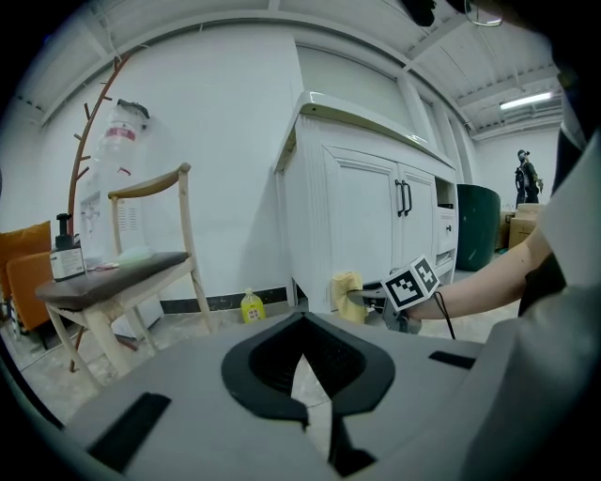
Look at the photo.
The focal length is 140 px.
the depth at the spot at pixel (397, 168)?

0.401 meters

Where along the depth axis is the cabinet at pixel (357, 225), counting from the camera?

0.374 meters

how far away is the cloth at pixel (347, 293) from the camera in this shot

0.342 meters

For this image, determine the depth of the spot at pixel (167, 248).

0.647 meters

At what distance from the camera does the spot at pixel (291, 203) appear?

0.556 meters

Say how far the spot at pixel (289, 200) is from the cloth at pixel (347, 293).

0.438 meters

